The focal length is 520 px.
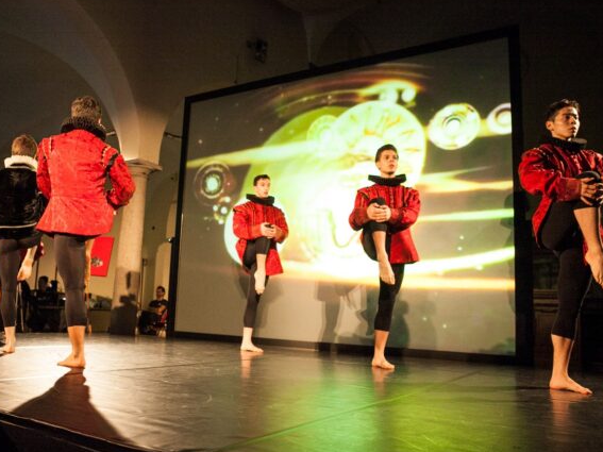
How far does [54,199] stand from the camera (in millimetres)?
2629

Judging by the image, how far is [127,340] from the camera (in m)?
5.41

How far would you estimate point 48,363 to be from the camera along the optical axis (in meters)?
2.80

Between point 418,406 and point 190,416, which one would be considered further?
point 418,406

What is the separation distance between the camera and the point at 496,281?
4620 mm

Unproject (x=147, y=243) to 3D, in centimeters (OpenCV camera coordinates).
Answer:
(-448, 49, 1486)

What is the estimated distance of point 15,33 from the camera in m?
7.16

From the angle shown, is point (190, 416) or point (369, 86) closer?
point (190, 416)

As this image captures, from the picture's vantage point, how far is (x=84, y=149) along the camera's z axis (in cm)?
268

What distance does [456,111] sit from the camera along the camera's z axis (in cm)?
504

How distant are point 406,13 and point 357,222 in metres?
8.74

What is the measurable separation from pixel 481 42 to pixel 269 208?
8.31 feet

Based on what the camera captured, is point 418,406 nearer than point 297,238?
Yes

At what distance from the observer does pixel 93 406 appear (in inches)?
63.7

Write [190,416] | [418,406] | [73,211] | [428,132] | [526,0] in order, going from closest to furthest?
[190,416], [418,406], [73,211], [428,132], [526,0]

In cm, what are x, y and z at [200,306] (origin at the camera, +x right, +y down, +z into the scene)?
(-123, 98, 627)

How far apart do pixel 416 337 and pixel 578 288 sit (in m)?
2.37

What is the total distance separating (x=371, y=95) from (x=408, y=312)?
2243 millimetres

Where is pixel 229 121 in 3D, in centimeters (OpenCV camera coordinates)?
(-91, -130, 647)

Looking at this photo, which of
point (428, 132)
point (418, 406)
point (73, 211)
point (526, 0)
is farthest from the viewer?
point (526, 0)

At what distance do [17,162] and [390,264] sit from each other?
2597 mm

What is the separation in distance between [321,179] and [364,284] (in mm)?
1195

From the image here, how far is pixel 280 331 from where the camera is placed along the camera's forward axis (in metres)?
5.61
